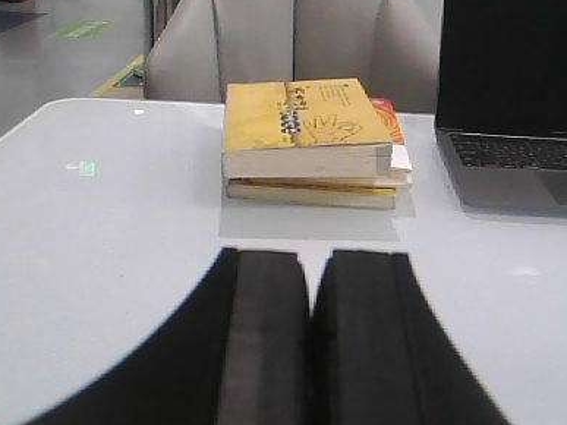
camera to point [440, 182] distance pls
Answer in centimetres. Roughly 71.5 cm
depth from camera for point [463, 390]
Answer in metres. Roughly 0.083 m
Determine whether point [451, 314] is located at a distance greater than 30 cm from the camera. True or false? True
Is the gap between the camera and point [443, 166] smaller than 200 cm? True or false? True
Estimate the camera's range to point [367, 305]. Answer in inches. Roughly 3.9 in
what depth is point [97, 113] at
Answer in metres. Roughly 0.902 m
